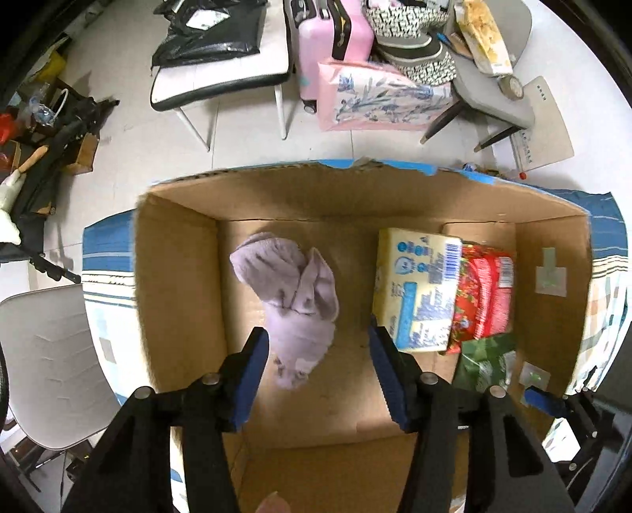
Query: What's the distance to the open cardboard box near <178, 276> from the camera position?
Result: 12.7 cm
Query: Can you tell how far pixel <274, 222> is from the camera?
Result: 19.7 cm
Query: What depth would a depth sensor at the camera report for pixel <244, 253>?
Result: 15.0 cm
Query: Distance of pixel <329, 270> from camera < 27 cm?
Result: Yep
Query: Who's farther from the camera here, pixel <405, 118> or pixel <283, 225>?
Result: Pixel <405, 118>
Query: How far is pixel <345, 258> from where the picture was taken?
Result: 20.3 cm
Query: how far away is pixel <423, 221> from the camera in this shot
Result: 20.5 cm
